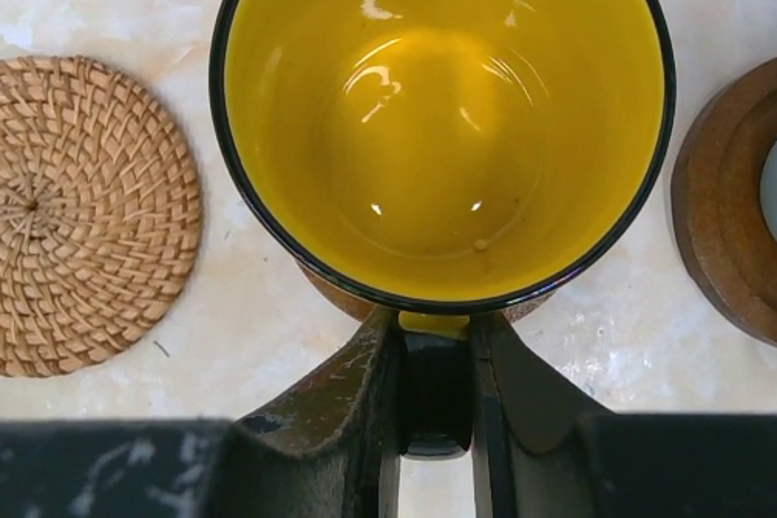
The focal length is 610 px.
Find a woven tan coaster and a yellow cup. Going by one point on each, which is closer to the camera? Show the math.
Woven tan coaster: at (81, 184), depth ≈ 20.0 cm
Yellow cup: at (442, 56), depth ≈ 17.3 cm
Depths: 17.3 < 20.0
Answer: yellow cup
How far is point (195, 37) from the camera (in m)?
0.209
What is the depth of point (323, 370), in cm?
9.6
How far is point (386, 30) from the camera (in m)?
0.165
